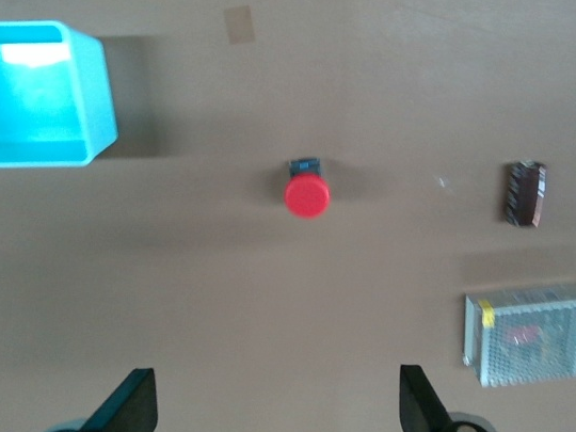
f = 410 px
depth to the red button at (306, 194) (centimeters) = 34.6
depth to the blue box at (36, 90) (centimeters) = 38.2
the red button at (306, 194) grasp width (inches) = 1.5
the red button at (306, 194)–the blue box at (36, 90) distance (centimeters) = 27.4
